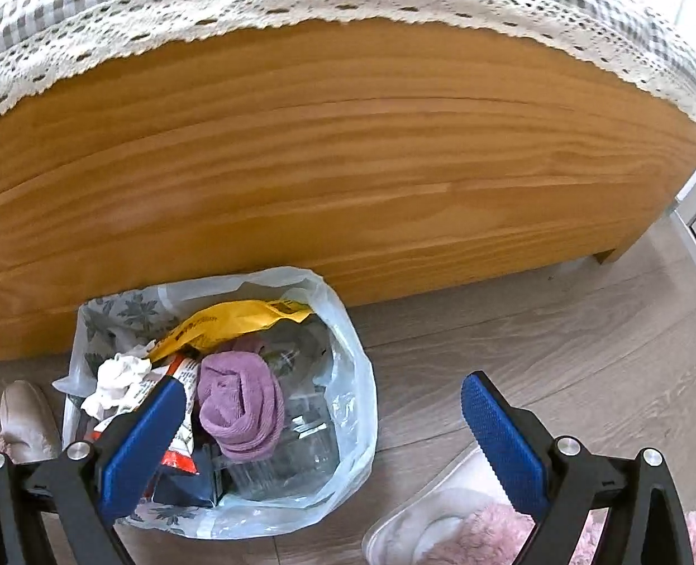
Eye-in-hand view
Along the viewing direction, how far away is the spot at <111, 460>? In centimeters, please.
5.9 cm or so.
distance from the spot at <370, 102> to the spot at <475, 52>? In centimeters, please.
Roughly 7.2 cm in a straight line.
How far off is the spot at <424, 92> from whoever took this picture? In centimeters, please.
Approximately 17.9 cm.
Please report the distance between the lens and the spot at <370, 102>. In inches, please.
7.1 in from the camera.
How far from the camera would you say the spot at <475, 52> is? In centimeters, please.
Around 15.6 cm.
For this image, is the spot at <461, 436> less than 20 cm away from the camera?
no
